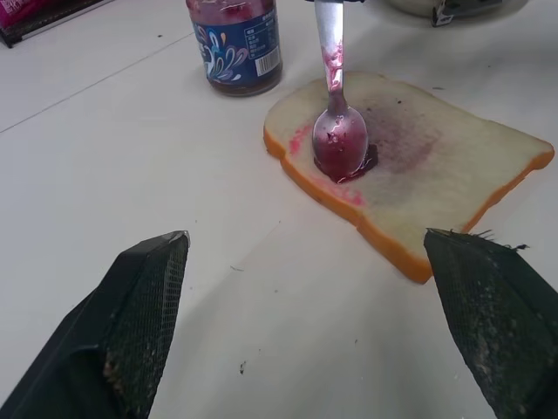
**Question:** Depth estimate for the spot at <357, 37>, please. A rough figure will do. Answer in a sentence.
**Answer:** In camera coordinates, the spot at <357, 37> has a depth of 0.29m.

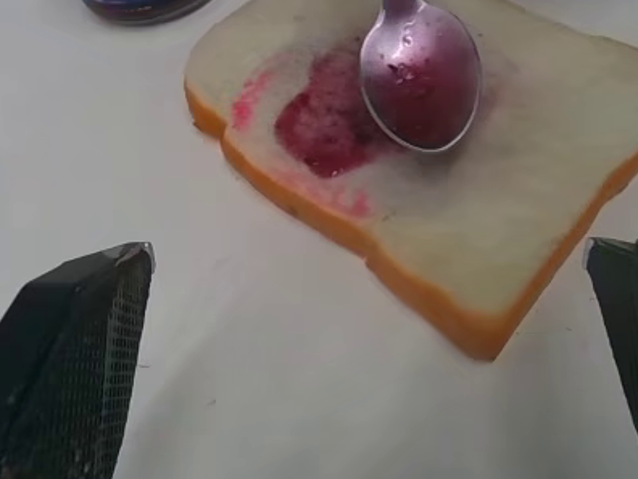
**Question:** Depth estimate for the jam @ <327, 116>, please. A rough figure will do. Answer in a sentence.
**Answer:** In camera coordinates, the jam @ <327, 116> has a depth of 0.18m.

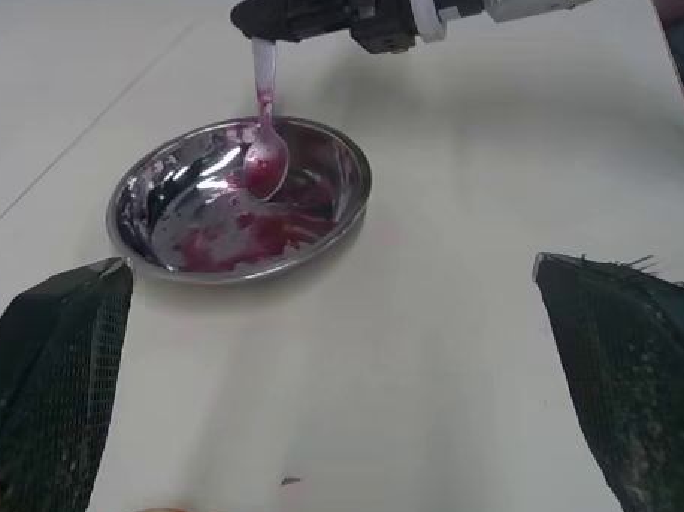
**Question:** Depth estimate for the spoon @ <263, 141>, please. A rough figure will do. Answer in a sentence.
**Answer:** In camera coordinates, the spoon @ <263, 141> has a depth of 0.35m.

